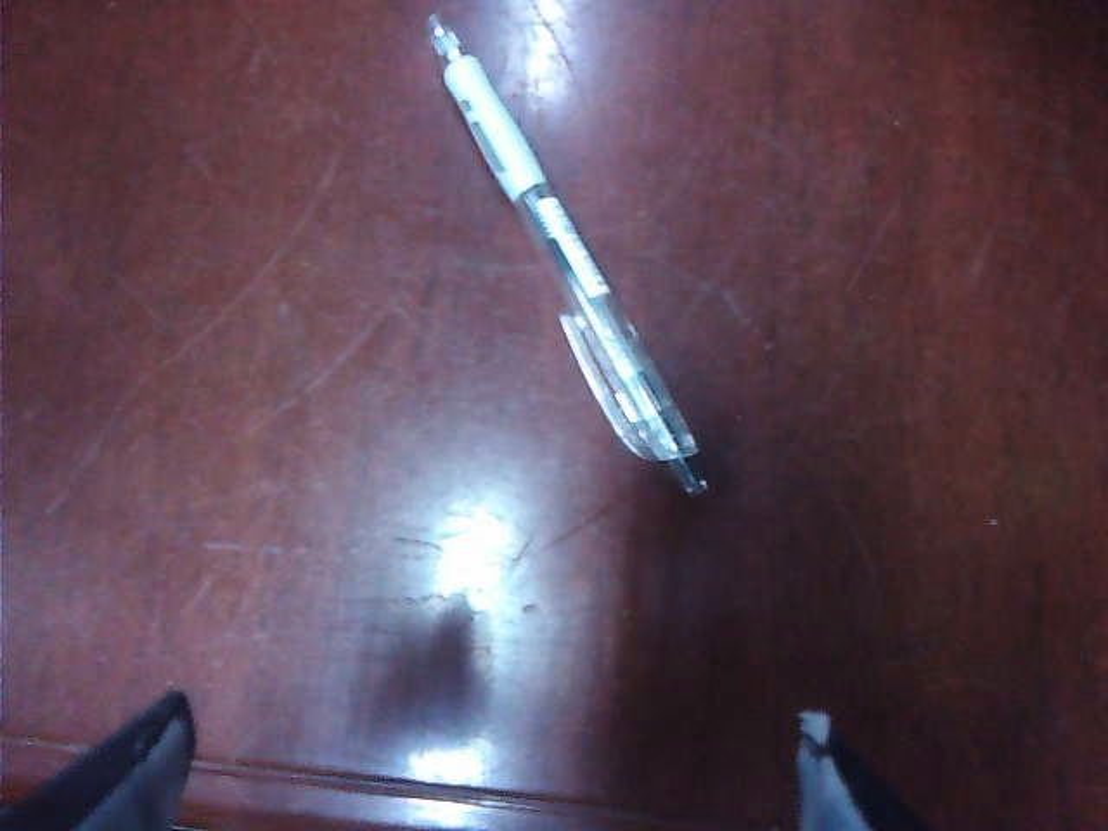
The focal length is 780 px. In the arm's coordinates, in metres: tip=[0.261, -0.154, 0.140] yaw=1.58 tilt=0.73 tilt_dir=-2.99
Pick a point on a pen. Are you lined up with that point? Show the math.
Pen: pixel (632, 397)
Spot straight below the gripper: (576, 662)
Gap right in the picture: about 0.013 m
Gap up in the picture: about 0.063 m
Picture right, in the arm's axes = (cos(yaw), sin(yaw)) = (cos(1.58), sin(1.58)) = (-0.009, 1.000)
Picture up, in the arm's axes = (-sin(yaw), cos(yaw)) = (-1.000, -0.009)
Move = gap right * picture right + gap up * picture up = 0.013 * (-0.009, 1.000) + 0.063 * (-1.000, -0.009) = (-0.063, 0.012) m
New position = tip + move = (0.261, -0.154) + (-0.063, 0.012) = (0.198, -0.142) m
Length of the move = sqrt((-0.063)^2 + 0.012^2) = 0.064 m
Lined up (within 0.02 m)? 0.064 >= 0.02, so no
